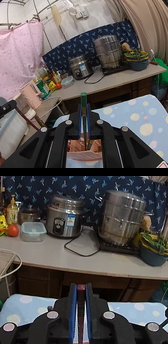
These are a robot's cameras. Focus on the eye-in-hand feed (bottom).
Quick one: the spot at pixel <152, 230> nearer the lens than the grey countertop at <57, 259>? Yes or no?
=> No
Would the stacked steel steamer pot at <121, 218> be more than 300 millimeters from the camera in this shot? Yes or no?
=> Yes
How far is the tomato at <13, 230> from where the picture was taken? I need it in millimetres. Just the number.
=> 791
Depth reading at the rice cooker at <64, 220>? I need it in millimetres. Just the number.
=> 842
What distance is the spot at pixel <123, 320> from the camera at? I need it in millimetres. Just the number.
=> 74
